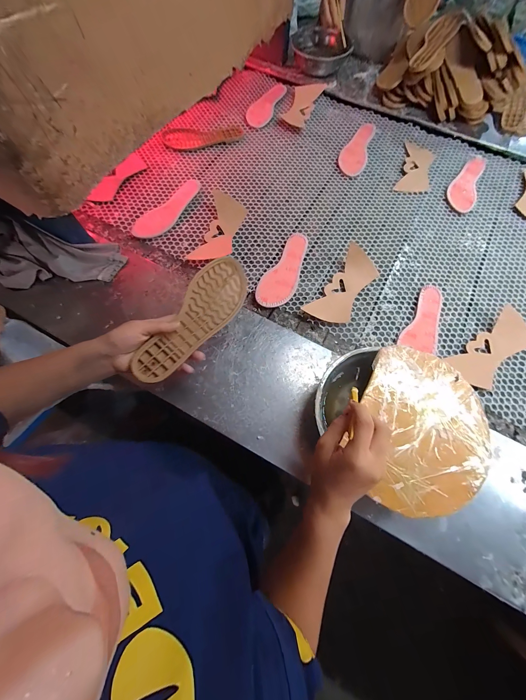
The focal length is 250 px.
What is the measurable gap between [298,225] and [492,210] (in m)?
0.54

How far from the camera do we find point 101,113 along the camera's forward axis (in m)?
0.44

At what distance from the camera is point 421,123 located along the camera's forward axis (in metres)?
0.78

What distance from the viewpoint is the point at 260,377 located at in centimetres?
46.8

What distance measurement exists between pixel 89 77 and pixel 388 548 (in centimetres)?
178.7

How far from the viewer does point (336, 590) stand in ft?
3.67

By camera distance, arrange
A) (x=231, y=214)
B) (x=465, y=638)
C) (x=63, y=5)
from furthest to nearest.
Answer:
(x=465, y=638) → (x=231, y=214) → (x=63, y=5)

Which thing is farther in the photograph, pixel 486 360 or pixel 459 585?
pixel 459 585

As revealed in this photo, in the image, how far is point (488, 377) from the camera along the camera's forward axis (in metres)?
0.51

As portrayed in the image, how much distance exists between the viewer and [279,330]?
511 mm

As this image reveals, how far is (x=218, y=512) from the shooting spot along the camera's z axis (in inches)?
12.09

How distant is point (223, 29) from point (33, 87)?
506 millimetres

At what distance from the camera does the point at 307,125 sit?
31.40 inches

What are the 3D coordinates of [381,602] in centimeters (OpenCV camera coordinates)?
(50.4, 107.2, 105.9)

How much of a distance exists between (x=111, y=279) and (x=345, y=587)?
1526 millimetres

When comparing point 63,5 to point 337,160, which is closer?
point 63,5

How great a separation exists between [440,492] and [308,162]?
34.20 inches

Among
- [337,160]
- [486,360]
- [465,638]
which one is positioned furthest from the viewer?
[465,638]

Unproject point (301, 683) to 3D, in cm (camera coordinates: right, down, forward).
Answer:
(3.4, 29.9, 22.4)

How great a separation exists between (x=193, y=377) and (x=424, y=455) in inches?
15.32

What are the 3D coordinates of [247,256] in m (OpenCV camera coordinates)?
(-0.038, -0.227, 0.609)

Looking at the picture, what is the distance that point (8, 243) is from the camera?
0.52 metres

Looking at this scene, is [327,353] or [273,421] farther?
[327,353]
